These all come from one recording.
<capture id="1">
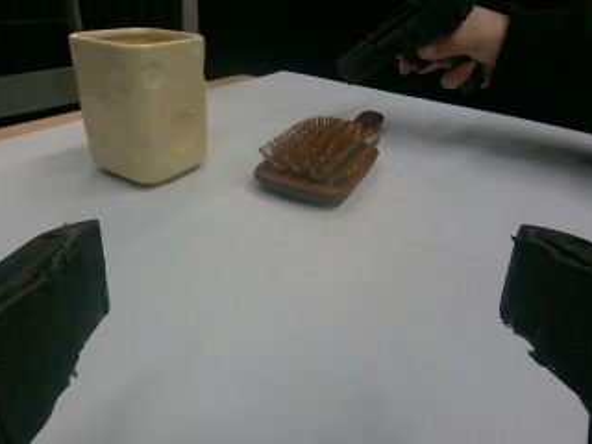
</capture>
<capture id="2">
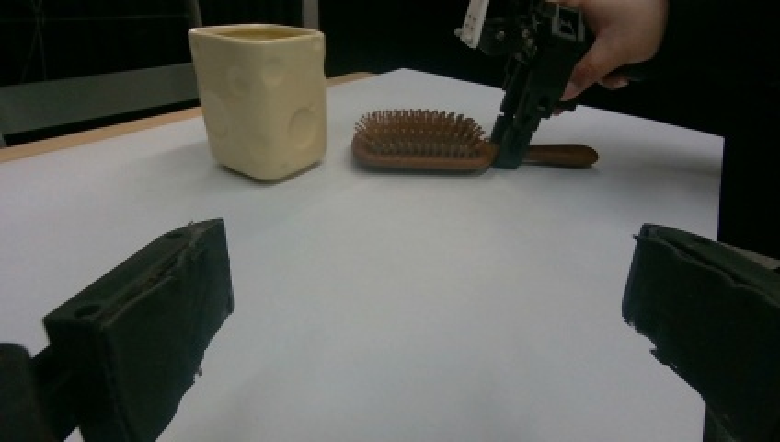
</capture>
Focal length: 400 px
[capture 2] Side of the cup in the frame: left.
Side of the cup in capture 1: left.
